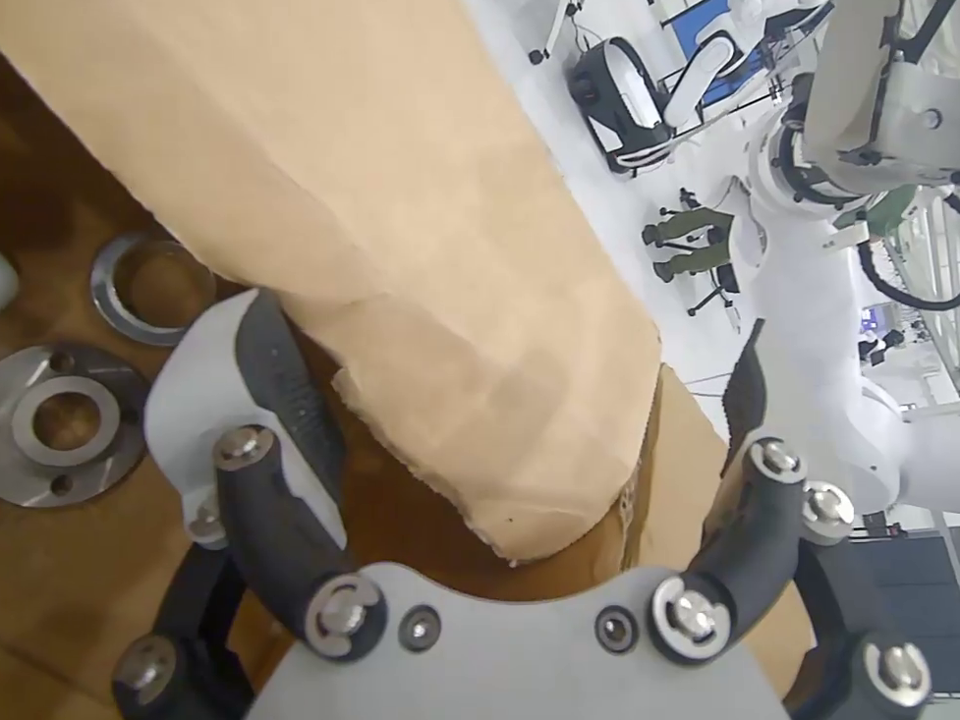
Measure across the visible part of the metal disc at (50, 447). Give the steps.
Physical size ≈ 5.6 cm
Edges: (47, 506), (57, 344)
Size in pixels = √((57 − 47)² + (506 − 344)²) = 162 px
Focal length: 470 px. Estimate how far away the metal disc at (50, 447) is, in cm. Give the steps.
Depth = focal length × physical size ÷ size in pixels = 470 × 5.6 ÷ 162 = 16.2 cm
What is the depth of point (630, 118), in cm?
244.1
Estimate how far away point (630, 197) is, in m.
2.944
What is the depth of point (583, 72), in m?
2.447
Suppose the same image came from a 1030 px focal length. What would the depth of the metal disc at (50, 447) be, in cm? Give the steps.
Depth = focal length × physical size ÷ size in pixels = 1030 × 5.6 ÷ 162 = 35.6 cm
